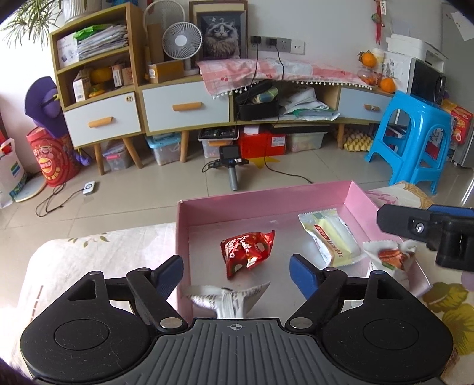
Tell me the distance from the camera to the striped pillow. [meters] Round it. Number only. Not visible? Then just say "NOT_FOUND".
NOT_FOUND
